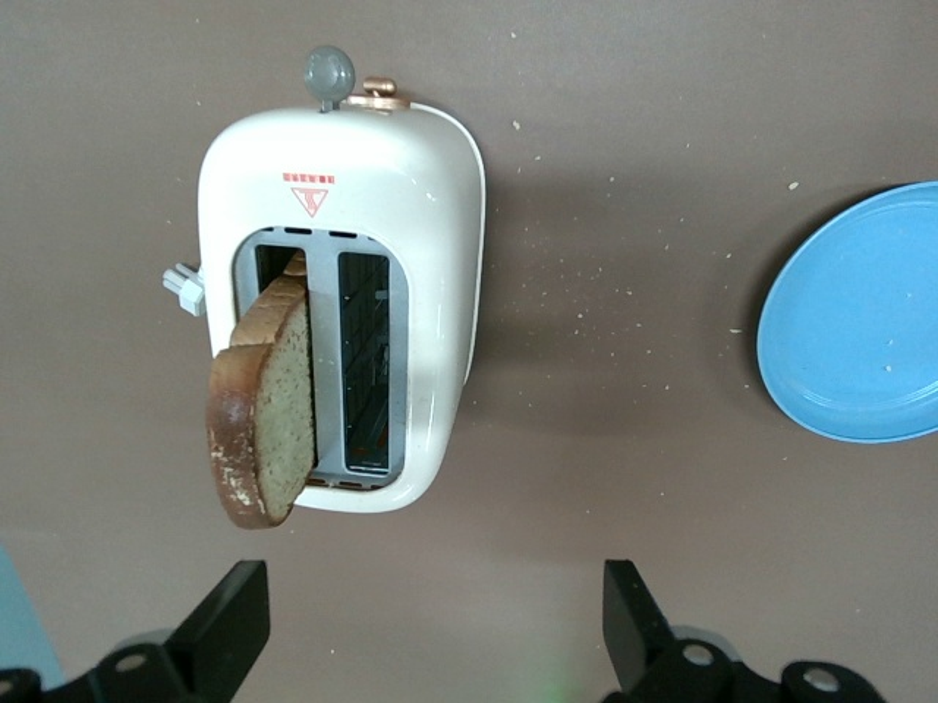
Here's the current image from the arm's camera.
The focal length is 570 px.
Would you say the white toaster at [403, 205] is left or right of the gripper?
left
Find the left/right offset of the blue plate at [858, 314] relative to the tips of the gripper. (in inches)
11.6 in right
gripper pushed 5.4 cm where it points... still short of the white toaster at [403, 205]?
yes
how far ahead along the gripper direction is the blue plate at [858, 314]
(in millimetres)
260 mm
